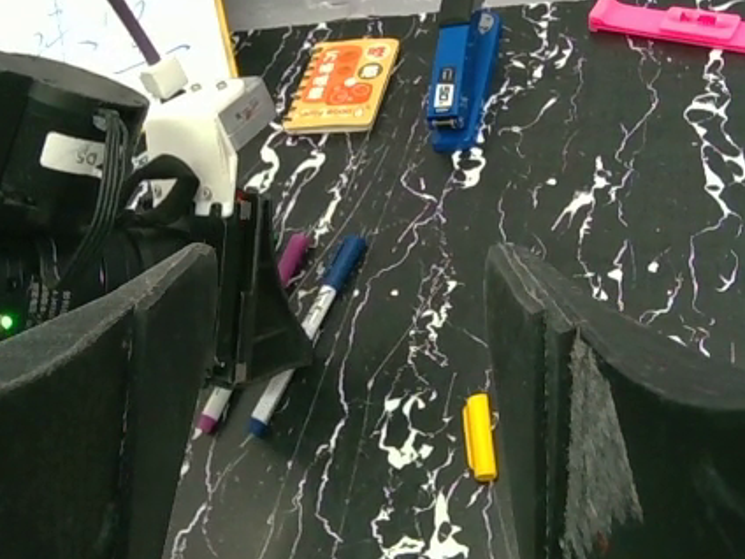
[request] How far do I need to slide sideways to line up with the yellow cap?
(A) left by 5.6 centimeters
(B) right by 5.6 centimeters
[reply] (B) right by 5.6 centimeters
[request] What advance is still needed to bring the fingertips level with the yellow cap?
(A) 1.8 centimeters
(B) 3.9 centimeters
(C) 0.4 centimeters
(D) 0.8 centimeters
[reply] (B) 3.9 centimeters
